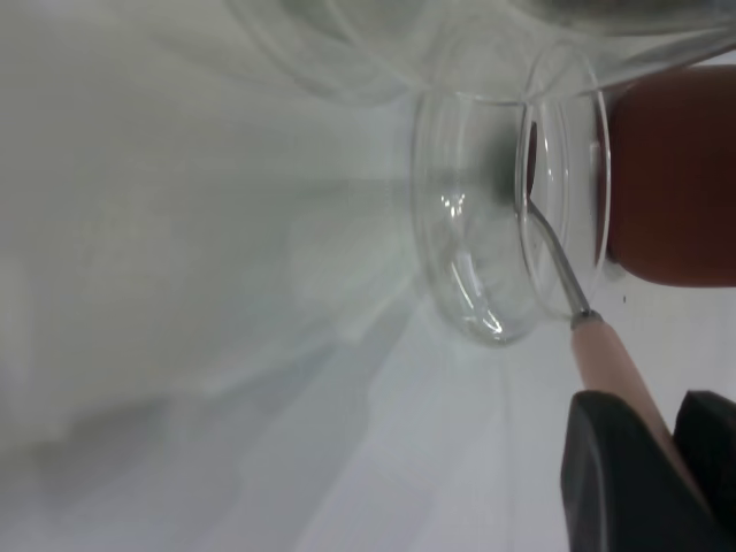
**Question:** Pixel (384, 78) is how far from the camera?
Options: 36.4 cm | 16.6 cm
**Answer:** 16.6 cm

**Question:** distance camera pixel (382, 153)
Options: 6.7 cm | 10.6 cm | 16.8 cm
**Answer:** 16.8 cm

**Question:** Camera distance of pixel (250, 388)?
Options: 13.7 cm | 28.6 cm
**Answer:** 13.7 cm

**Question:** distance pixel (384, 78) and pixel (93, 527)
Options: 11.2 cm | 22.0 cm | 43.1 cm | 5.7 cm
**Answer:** 11.2 cm

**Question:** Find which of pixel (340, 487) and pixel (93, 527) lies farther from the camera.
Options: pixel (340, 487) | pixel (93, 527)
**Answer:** pixel (340, 487)

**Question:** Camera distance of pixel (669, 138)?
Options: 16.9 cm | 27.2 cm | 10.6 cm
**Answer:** 27.2 cm

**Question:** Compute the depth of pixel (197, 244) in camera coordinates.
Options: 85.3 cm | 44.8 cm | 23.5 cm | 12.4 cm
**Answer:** 12.4 cm

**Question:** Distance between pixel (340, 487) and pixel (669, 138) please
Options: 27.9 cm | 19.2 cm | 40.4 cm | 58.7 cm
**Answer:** 19.2 cm

